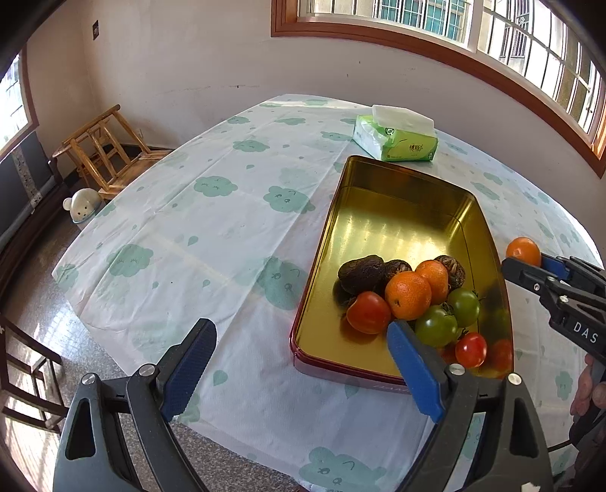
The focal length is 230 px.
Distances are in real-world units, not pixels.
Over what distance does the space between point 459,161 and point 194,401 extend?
1.972 feet

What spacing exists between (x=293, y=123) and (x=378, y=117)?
203mm

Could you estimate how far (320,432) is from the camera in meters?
0.132

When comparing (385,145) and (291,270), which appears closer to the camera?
(291,270)

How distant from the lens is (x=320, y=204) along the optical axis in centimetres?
27.4

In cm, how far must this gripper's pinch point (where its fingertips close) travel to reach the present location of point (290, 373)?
6.1

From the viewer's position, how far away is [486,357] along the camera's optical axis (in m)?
0.149

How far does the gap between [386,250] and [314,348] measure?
0.421 ft

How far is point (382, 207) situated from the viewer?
0.275 metres

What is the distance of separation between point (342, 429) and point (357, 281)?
0.380 feet

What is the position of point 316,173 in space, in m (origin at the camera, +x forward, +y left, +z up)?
(0.316, -0.021, 0.119)

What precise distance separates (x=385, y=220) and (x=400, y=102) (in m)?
0.705

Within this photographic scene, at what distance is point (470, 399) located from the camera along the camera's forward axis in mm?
49

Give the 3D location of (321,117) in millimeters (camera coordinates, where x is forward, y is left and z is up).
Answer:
(471, -45, 326)

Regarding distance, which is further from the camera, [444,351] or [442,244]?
[442,244]

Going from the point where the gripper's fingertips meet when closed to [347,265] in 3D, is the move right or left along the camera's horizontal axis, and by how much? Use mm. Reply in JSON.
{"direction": "right", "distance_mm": 38}

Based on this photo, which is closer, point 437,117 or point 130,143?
point 437,117

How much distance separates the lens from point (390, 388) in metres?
0.143

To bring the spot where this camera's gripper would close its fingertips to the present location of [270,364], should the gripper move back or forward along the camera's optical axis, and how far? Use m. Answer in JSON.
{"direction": "forward", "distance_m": 0.033}

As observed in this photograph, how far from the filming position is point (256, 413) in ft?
0.457

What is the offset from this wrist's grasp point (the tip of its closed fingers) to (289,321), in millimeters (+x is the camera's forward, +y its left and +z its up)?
(55, 10, -18)

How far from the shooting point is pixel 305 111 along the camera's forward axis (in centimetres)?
49.3

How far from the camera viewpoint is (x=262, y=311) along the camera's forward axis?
0.623 feet

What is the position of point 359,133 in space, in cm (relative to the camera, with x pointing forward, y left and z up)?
(36.8, -10.3, 22.2)

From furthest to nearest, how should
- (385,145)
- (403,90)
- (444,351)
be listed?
(403,90) > (385,145) > (444,351)

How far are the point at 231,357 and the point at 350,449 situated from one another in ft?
0.380

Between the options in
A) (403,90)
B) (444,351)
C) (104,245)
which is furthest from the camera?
(403,90)
